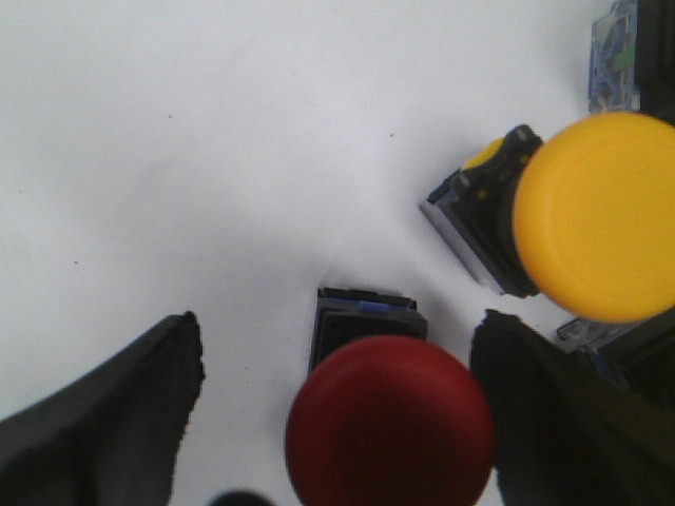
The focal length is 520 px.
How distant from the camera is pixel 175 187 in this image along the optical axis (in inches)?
6.38

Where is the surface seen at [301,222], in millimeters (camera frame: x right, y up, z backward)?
(-12, 2, -165)

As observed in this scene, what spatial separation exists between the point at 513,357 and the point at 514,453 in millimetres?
17

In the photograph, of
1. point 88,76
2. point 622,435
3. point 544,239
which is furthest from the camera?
point 88,76

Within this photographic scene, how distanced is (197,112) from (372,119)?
2.17 inches

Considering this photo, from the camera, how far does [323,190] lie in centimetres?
16.5

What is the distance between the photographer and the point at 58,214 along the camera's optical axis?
0.524 feet

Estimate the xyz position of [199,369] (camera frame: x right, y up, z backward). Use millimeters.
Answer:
(-32, -33, -121)

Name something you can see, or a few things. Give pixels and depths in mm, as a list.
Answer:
- yellow button (596, 216): 93 mm

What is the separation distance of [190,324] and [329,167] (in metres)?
0.071

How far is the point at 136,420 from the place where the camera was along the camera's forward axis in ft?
0.286

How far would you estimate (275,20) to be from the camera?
0.535 ft

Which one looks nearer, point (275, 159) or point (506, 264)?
point (506, 264)

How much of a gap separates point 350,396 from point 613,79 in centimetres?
12.7

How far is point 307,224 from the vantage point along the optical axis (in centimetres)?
16.5

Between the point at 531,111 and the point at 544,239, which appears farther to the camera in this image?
the point at 531,111

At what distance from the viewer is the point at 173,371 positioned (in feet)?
0.343

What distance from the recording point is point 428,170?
0.168 m
